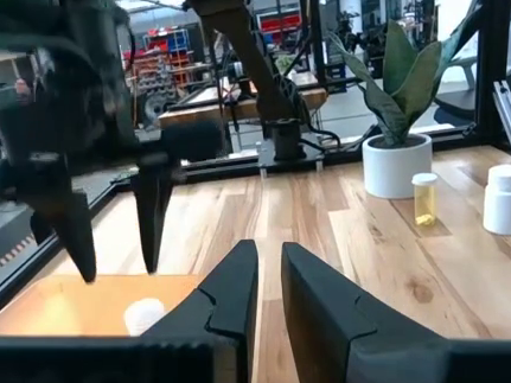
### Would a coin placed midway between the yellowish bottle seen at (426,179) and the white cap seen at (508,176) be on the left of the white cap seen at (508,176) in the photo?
yes

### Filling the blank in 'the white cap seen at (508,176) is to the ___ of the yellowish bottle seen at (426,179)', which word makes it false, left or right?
left

